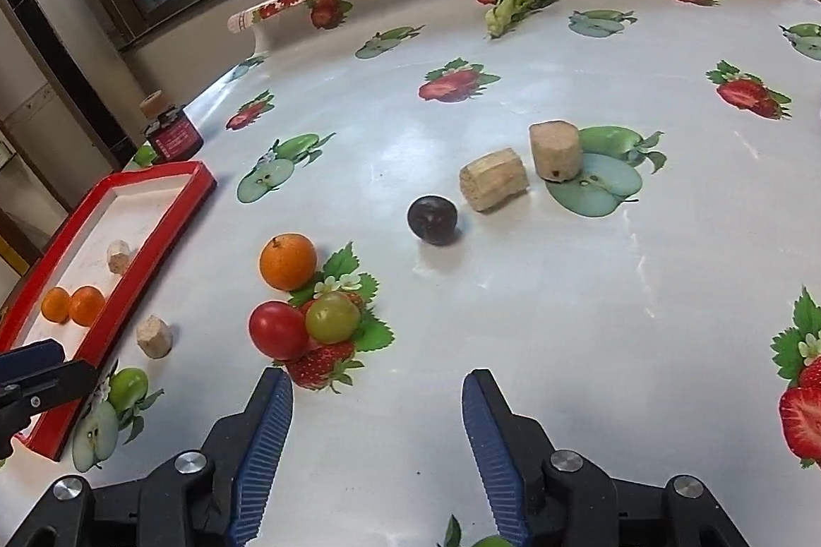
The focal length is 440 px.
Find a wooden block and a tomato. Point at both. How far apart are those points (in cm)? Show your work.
Wooden block: at (494, 177), depth: about 23.4 cm
Tomato: at (278, 334), depth: about 21.6 cm
Gap in the image plane: about 14.3 cm
Depth gap = 23.4 - 21.6 = 1.8 cm
Distance = sqrt(gap in the image plane^2 + depth gap^2) = sqrt(14.3^2 + 1.8^2) = 14.4 cm
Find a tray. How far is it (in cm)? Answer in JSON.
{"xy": [145, 209], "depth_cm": 42.0}
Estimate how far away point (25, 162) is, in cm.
153.1
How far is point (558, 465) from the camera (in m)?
0.074
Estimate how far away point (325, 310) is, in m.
0.217
